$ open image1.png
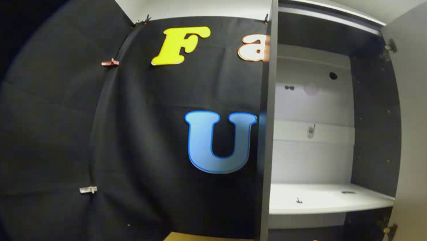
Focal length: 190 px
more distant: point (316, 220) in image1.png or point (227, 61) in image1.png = Point (227, 61) in image1.png
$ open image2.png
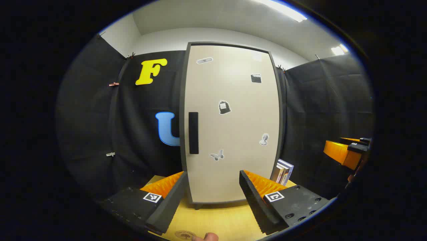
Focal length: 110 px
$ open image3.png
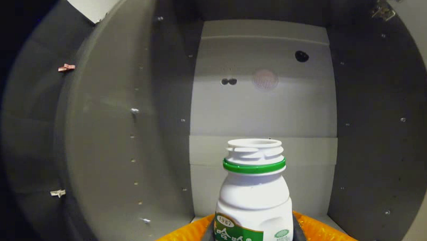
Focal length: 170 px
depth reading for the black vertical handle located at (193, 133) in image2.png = 318 mm
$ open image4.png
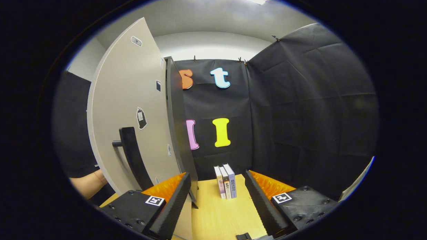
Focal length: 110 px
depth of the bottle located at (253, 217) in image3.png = 77 mm
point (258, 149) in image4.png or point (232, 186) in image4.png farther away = Point (258, 149) in image4.png
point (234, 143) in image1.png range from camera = 783 mm
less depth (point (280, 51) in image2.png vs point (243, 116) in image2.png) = Point (243, 116) in image2.png
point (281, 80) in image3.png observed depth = 369 mm
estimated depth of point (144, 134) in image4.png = 204 mm
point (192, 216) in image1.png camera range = 738 mm
